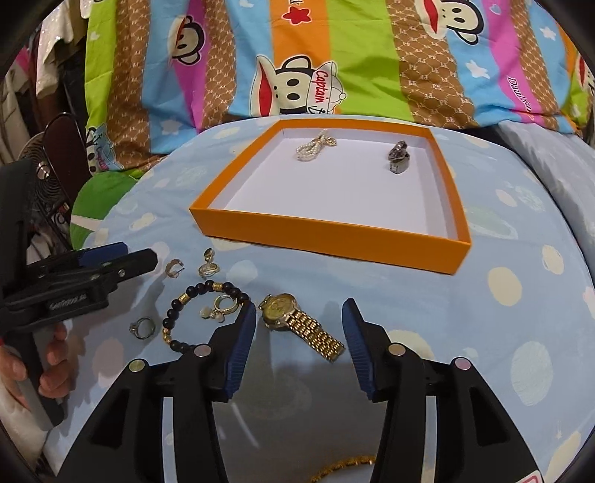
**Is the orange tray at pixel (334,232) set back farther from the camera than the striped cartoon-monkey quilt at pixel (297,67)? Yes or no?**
no

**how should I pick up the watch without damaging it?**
Grip it gently by the metal band and keep pressure off the glass face.

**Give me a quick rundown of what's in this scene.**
Assorted jewelry, including a watch, a beaded bracelet and some rings, is laid out on a light blue spotted cloth. Behind it is a shallow box with orange sides and a white inside, already holding two small pieces. A second gripper held by a hand comes in from the left, and a colorful cartoon-monkey fabric fills the background.

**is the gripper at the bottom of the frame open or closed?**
It's open, with a clear gap between the two fingers.

